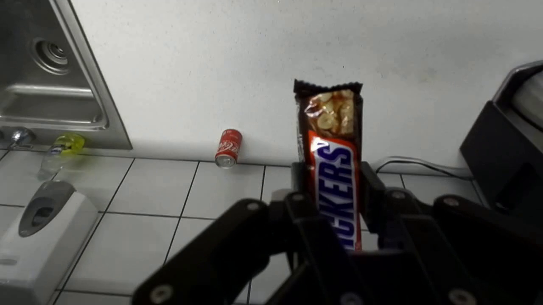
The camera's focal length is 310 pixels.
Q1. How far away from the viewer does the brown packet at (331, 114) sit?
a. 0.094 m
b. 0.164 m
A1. b.

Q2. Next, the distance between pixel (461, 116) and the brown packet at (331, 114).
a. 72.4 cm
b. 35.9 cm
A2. a.

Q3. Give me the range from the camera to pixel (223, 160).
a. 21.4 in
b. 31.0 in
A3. b.

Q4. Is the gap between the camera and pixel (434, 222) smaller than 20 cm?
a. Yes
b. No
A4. a.

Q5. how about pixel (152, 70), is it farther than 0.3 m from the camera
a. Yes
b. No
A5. a.

